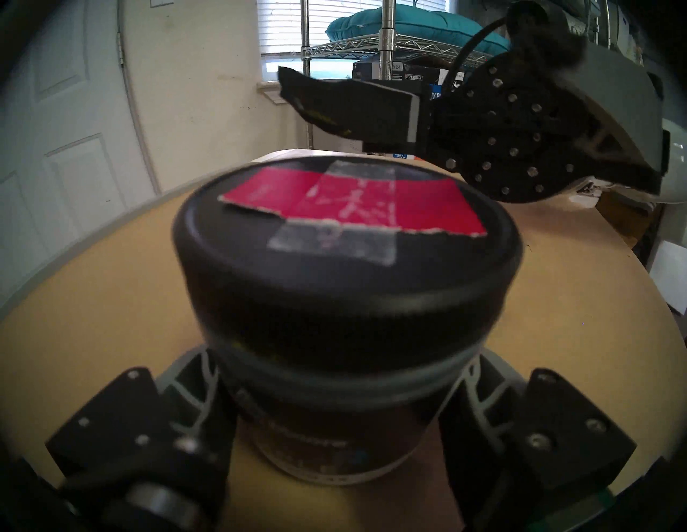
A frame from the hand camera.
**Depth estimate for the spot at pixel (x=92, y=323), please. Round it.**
Around 12 centimeters.

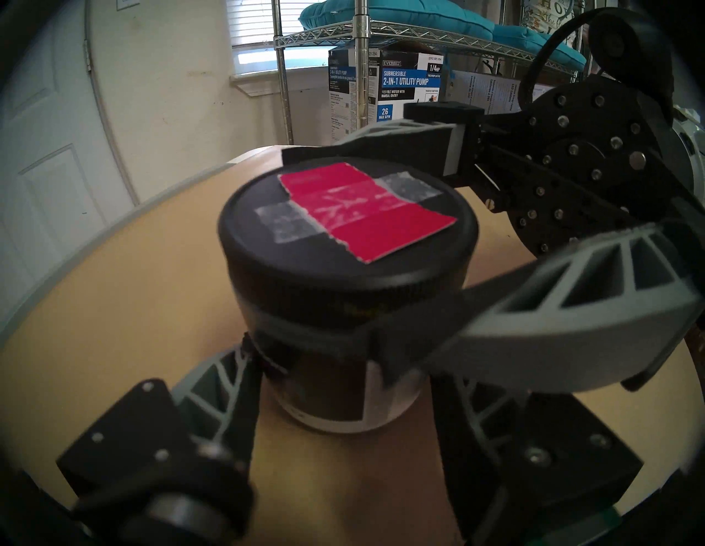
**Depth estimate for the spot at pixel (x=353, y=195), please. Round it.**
Around 8 centimeters.

